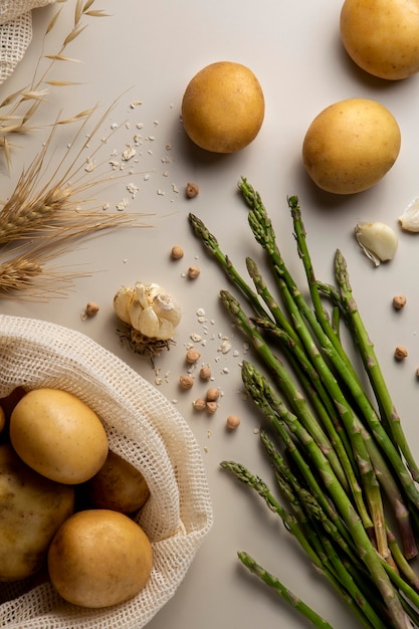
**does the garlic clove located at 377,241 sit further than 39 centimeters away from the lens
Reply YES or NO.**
YES

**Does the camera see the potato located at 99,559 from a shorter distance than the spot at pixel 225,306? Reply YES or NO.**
YES

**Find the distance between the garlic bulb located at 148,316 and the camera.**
Roughly 74.8 centimeters

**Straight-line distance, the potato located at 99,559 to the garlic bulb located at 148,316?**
Roughly 15.6 centimeters

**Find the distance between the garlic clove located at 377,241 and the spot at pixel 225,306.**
Roughly 10.7 centimeters

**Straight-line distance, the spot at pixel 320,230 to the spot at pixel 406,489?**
Roughly 17.5 centimeters

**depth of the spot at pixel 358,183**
Roughly 75.5 centimeters

